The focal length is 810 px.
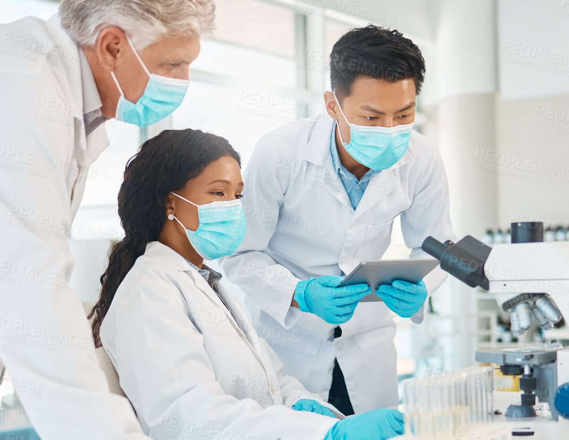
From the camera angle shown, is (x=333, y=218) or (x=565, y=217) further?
(x=565, y=217)

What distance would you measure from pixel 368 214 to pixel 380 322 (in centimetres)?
29

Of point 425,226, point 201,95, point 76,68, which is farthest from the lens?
point 201,95

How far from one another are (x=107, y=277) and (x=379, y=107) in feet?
2.47

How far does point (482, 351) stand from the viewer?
1361mm

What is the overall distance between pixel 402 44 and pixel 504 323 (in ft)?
14.8

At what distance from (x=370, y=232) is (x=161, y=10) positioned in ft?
3.47

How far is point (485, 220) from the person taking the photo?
21.5 ft

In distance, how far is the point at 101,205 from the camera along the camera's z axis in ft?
14.7

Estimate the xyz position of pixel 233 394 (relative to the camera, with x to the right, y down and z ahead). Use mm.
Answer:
(-101, 351, 1608)

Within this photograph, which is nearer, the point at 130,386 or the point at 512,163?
the point at 130,386

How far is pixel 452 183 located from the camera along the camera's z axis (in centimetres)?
675

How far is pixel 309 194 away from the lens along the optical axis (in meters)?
2.11

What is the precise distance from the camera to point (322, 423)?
53.9 inches

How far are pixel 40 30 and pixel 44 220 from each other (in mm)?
337

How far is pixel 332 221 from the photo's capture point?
2.11 meters

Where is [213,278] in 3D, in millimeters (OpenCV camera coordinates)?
(-163, 134, 1854)

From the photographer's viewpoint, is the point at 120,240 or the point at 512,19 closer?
the point at 120,240

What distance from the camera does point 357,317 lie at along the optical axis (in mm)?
2080

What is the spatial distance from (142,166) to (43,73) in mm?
733

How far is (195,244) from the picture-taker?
182 cm

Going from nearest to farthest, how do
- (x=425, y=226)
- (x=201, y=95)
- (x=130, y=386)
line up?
(x=130, y=386) → (x=425, y=226) → (x=201, y=95)

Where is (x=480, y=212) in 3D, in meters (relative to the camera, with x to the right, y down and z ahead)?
(1.56, -0.06, 6.55)
